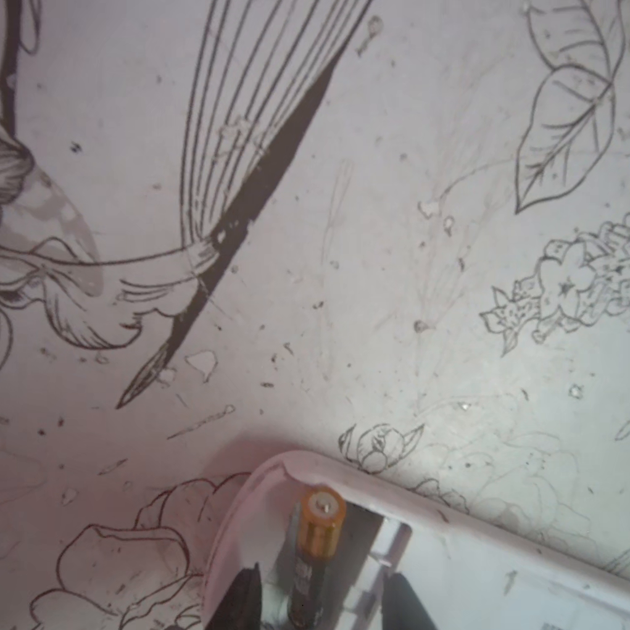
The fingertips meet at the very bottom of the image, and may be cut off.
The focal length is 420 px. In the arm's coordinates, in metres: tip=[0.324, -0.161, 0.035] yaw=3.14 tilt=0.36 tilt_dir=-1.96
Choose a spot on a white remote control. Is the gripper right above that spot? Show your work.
White remote control: at (519, 608)
Going straight down, the gripper lands at: (311, 578)
Gap right in the image ≈ 0.061 m
Gap up in the image ≈ -0.019 m
Image right, in the arm's axes = (cos(yaw), sin(yaw)) = (cos(3.14), sin(3.14)) = (-1.000, 0.002)
Image up, in the arm's axes = (-sin(yaw), cos(yaw)) = (-0.002, -1.000)
Move = gap right × image right + gap up × image up = 0.061 × (-1.000, 0.002) + (-0.019) × (-0.002, -1.000) = (-0.061, 0.019) m
New position = tip + move = (0.324, -0.161) + (-0.061, 0.019) = (0.263, -0.142) m
Distance to move = √((-0.061)² + 0.019²) = 0.064 m
Lined up (within 0.02 m)? 0.064 ≥ 0.02, so no
